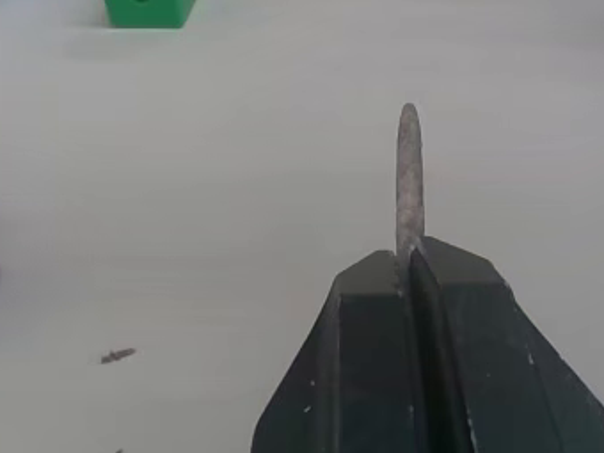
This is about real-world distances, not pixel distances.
Q1. Can you measure the spot at pixel x=61, y=357 to the spot at pixel x=0, y=311?
A1. 0.023 m

Q2. What is the distance between the spot at pixel x=29, y=7 and the spot at pixel x=98, y=365, measured point to point?
A2. 0.186 m

Q3. From where this photo was taken, how far away is the spot at pixel x=29, y=7?
A3. 0.287 m

